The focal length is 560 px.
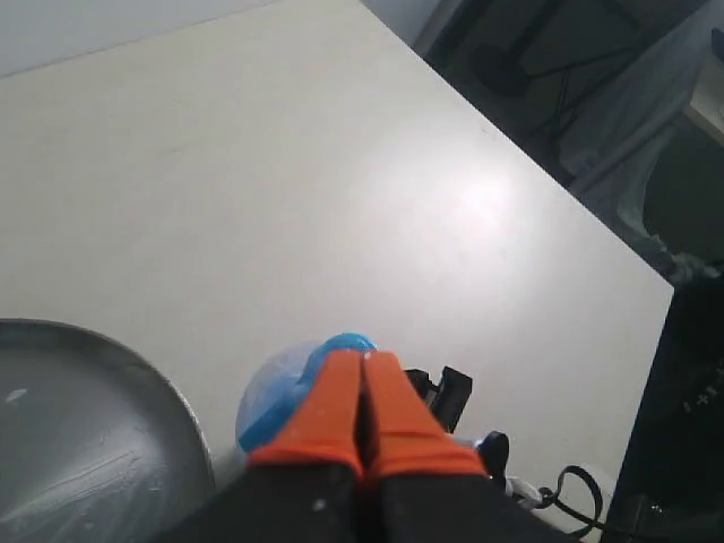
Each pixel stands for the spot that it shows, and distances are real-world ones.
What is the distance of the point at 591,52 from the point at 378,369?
2513 millimetres

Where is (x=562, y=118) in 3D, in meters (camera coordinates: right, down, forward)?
(0.780, -0.492, 2.158)

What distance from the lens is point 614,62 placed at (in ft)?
7.168

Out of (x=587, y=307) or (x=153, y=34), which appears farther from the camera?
(x=587, y=307)

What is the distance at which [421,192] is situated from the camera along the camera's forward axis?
0.691 meters

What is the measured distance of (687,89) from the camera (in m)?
1.514

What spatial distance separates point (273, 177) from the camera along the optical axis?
596 millimetres

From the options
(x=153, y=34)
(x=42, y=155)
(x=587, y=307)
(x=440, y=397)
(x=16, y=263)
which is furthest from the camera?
(x=587, y=307)

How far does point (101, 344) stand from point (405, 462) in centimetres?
39.1

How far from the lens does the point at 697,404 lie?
4.547 feet

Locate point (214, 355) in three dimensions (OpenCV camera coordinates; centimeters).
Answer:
(-11.9, 9.0, 45.7)

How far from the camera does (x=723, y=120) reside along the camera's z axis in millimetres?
1392

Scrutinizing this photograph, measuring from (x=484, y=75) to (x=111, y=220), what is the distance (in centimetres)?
199.3

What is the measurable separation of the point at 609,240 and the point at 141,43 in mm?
672

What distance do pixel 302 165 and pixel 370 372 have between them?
0.538 metres

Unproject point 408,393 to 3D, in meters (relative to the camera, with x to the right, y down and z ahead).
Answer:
(0.008, 0.025, 0.097)

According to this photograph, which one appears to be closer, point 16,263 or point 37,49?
point 16,263

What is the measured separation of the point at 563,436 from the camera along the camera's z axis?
1.890ft

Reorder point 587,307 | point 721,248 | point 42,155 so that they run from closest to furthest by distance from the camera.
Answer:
point 42,155, point 587,307, point 721,248

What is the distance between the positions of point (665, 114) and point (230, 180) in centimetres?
137.9

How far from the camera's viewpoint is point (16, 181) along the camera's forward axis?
1.532 feet

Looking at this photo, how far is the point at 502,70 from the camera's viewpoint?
90.50 inches

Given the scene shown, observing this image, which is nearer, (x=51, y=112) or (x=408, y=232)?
(x=51, y=112)
